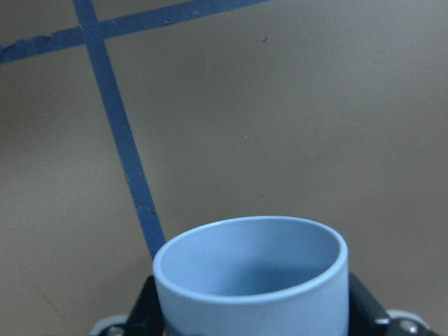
So how far away from us is the cup in this picture in centimetres? Digits only.
17.0
sideways and vertical correction to aim the gripper at the cup in centimetres? Digits only. Count right and up as positive.
(0.7, 0.0)
